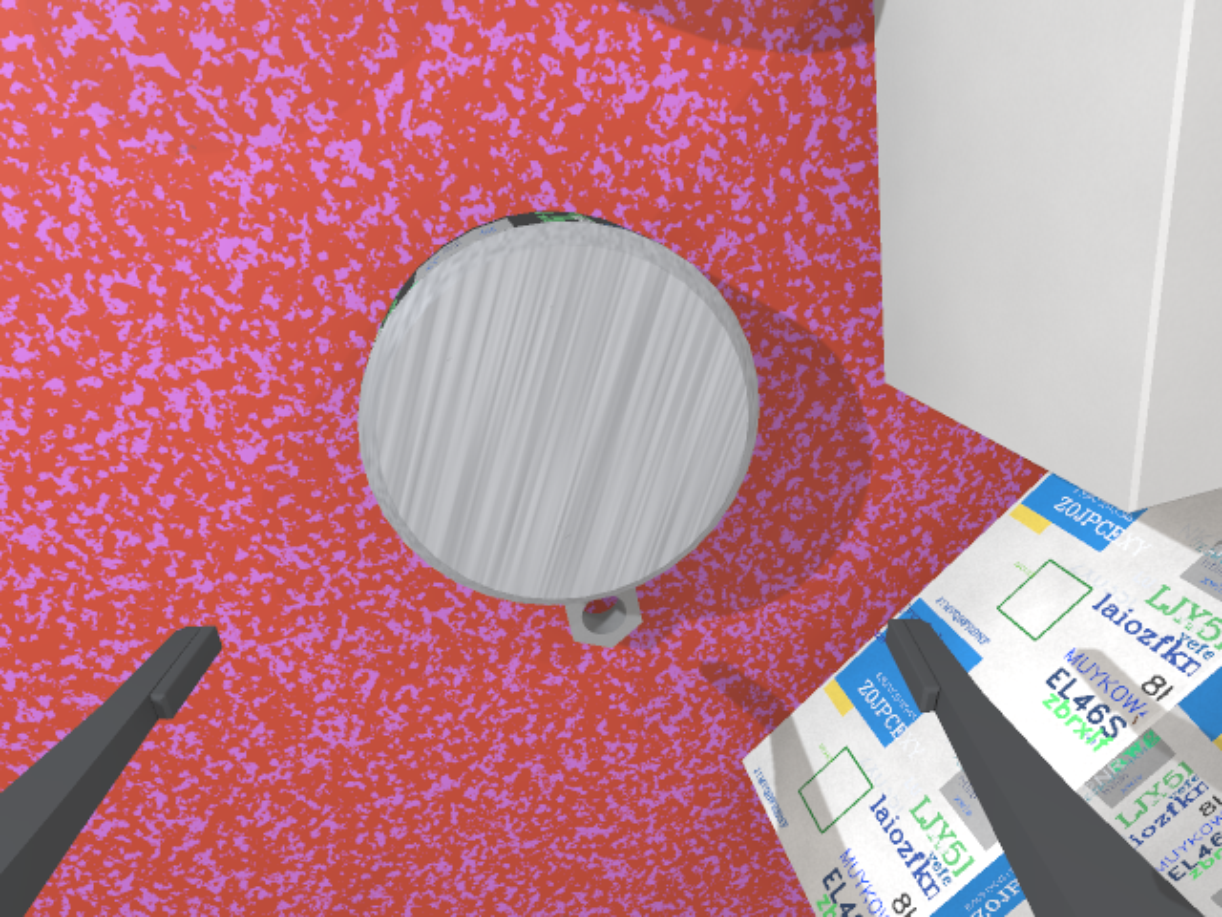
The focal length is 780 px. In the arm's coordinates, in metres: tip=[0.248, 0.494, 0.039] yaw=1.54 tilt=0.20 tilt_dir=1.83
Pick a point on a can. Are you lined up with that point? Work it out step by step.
Can: pixel (556, 409)
Going straight down, the gripper lands at: (521, 487)
Error right in the picture ≈ 0.008 m
Error up in the picture ≈ 0.016 m
Picture right, in the arm's axes = (cos(yaw), sin(yaw)) = (cos(1.54), sin(1.54)) = (0.031, 1.000)
Picture up, in the arm's axes = (-sin(yaw), cos(yaw)) = (-1.000, 0.031)
Move = error right × picture right + error up × picture up = 0.008 × (0.031, 1.000) + 0.016 × (-1.000, 0.031) = (-0.016, 0.008) m
New position = tip + move = (0.248, 0.494) + (-0.016, 0.008) = (0.232, 0.502) m
Distance to move = √((-0.016)² + 0.008²) = 0.018 m
Lined up (within 0.02 m)? 0.018 < 0.02, so yes
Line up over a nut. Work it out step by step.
Nut: pixel (606, 621)
Going straight down, the gripper lands at: (521, 487)
Error right in the picture ≈ 0.023 m
Error up in the picture ≈ -0.056 m
Picture right, in the arm's axes = (cos(yaw), sin(yaw)) = (cos(1.54), sin(1.54)) = (0.031, 1.000)
Picture up, in the arm's axes = (-sin(yaw), cos(yaw)) = (-1.000, 0.031)
Move = error right × picture right + error up × picture up = 0.023 × (0.031, 1.000) + (-0.056) × (-1.000, 0.031) = (0.057, 0.021) m
New position = tip + move = (0.248, 0.494) + (0.057, 0.021) = (0.305, 0.515) m
Distance to move = √(0.057² + 0.021²) = 0.061 m
Lined up before the move (within 0.02 m)? 0.061 ≥ 0.02, so no
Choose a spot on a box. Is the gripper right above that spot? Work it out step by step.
Box: pixel (1070, 675)
Going straight down, the gripper lands at: (521, 487)
Error right in the picture ≈ 0.128 m
Error up in the picture ≈ -0.055 m
Picture right, in the arm's axes = (cos(yaw), sin(yaw)) = (cos(1.54), sin(1.54)) = (0.031, 1.000)
Picture up, in the arm's axes = (-sin(yaw), cos(yaw)) = (-1.000, 0.031)
Move = error right × picture right + error up × picture up = 0.128 × (0.031, 1.000) + (-0.055) × (-1.000, 0.031) = (0.059, 0.126) m
New position = tip + move = (0.248, 0.494) + (0.059, 0.126) = (0.307, 0.620) m
Distance to move = √(0.059² + 0.126²) = 0.139 m
Lined up (within 0.02 m)? 0.139 ≥ 0.02, so no
